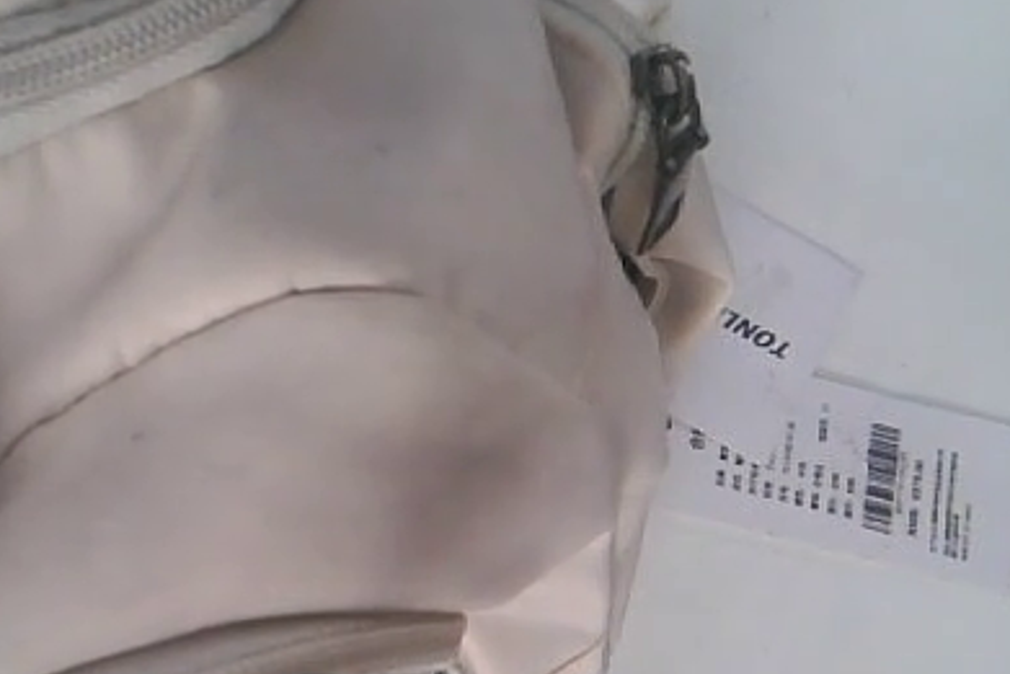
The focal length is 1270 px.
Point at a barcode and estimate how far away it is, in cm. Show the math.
Position in the image: (887, 440)
Endpoints: (876, 530), (886, 427)
Apparent size = sqrt((886 - 876)^2 + (530 - 427)^2) = 103 px
Actual size ≈ 2.9 cm
Distance = focal length * actual size / apparent size = 1270 * 2.9 / 103 = 35.8 cm
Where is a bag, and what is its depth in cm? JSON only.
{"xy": [156, 277], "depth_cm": 14.3}
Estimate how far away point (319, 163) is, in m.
0.15
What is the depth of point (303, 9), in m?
0.16
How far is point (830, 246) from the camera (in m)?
0.36
